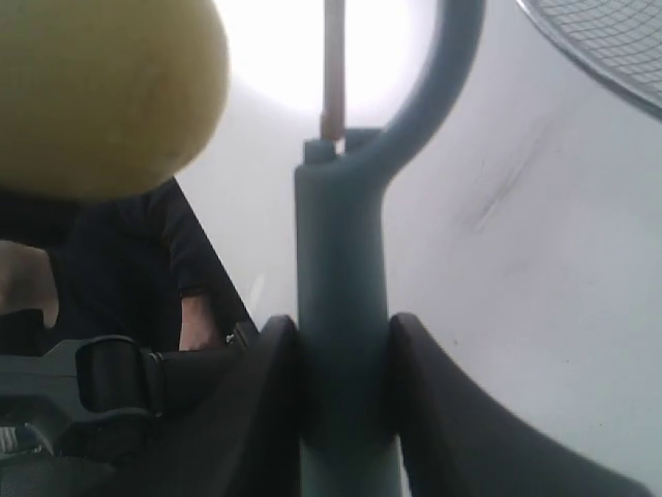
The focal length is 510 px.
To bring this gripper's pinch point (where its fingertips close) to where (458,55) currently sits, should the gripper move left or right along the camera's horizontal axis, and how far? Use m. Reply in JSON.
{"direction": "right", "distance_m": 0.024}

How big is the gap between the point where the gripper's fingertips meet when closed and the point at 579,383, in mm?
169

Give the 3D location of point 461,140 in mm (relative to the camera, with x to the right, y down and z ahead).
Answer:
(82, -52, 318)

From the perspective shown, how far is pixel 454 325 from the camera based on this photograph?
302 millimetres

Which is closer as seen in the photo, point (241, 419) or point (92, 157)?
point (241, 419)

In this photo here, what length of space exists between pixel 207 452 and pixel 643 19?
0.863ft

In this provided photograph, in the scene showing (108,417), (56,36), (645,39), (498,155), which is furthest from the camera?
(108,417)

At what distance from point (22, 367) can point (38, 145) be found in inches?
15.48

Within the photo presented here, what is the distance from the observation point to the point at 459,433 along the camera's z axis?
0.070 metres

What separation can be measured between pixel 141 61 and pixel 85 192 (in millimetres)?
29

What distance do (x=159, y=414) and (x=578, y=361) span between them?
34.8cm

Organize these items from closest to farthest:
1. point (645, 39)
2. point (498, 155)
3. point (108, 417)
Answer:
point (645, 39)
point (498, 155)
point (108, 417)

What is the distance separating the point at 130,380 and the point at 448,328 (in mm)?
290

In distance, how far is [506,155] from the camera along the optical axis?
0.289 m

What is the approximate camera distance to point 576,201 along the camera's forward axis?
0.828ft

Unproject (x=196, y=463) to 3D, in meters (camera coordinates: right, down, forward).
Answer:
(-0.016, 0.029, 0.063)

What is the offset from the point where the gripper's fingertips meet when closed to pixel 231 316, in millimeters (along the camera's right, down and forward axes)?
(-109, 67, 436)

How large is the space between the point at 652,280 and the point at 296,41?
1.306ft

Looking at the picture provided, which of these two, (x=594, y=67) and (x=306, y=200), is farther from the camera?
(x=594, y=67)

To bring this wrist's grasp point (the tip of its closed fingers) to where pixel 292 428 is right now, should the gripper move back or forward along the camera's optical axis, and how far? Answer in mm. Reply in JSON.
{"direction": "back", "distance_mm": 19}

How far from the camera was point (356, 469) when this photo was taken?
100 mm

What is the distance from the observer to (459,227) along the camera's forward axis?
309mm

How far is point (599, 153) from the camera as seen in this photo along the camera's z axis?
9.72 inches

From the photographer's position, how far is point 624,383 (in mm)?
223

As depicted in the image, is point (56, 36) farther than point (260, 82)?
No

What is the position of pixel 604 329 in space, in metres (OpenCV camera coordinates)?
(0.124, 0.048, 0.233)

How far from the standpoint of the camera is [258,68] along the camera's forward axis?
58.5cm
